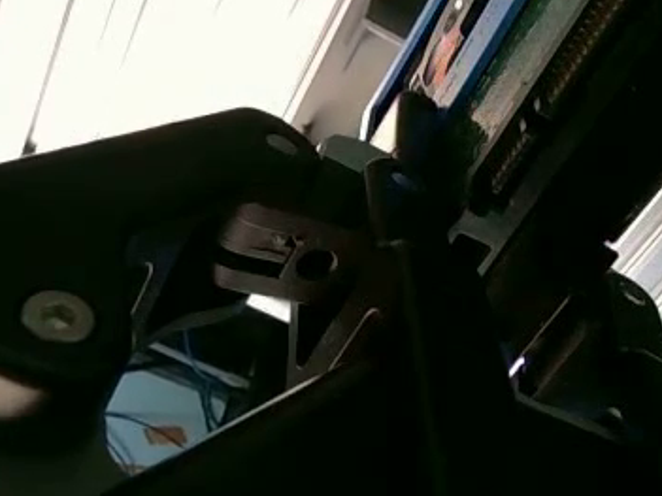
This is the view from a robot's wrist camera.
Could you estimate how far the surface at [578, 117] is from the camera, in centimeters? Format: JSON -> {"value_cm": 11.3}
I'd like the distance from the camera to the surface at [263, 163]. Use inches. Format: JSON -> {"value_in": 4.4}
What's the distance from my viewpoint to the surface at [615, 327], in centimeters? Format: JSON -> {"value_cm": 11.2}
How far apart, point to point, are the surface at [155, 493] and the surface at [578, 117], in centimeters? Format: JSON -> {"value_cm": 8.3}
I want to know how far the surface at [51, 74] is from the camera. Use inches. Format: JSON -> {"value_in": 19.2}
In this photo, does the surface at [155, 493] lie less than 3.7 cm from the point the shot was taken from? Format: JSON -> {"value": false}
